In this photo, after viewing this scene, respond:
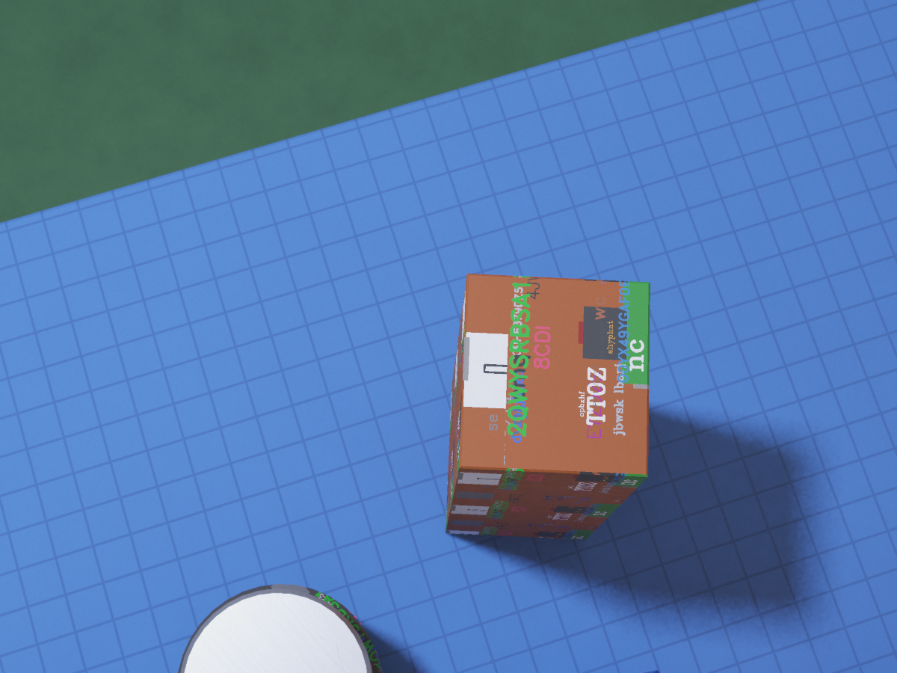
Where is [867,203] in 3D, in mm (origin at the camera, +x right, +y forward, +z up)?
(218, 818, 69)

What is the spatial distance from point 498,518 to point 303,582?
0.377 feet

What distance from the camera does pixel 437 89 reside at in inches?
67.84

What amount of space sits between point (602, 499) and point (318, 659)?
139mm

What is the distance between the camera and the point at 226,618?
0.67 metres

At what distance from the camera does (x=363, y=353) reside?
31.18 inches

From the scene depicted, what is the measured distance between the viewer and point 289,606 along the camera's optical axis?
667 millimetres

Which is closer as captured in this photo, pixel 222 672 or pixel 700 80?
pixel 222 672

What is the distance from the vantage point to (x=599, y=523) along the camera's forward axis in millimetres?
708

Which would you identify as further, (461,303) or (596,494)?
(461,303)

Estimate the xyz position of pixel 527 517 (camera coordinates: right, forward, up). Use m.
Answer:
(0.035, 0.698, -0.080)

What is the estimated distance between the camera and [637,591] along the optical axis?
768mm

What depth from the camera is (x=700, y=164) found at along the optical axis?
82.1 centimetres

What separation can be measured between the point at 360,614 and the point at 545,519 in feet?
0.38

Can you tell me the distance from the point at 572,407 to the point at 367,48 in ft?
3.97

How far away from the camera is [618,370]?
581 millimetres

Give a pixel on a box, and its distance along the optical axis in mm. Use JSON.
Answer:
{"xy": [547, 404], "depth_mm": 578}

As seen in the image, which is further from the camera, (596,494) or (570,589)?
(570,589)
